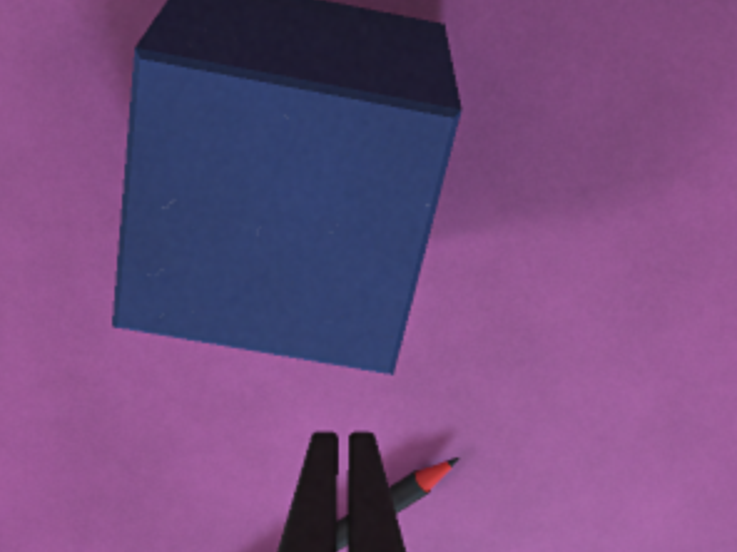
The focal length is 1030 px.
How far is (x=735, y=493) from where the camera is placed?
0.277 metres

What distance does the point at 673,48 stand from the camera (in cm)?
21.9

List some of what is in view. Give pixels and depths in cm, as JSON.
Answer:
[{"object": "block", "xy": [282, 172], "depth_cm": 17.5}]

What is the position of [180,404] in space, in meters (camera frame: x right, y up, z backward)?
(-0.048, -0.033, -0.264)

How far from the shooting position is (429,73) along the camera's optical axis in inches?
7.24

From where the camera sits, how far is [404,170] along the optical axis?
0.174 metres

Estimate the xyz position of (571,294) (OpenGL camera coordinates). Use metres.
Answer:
(0.048, -0.005, -0.247)

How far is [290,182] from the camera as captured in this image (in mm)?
175

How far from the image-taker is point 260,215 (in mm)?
178

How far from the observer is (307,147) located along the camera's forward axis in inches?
6.79

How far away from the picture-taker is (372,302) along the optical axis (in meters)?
0.187
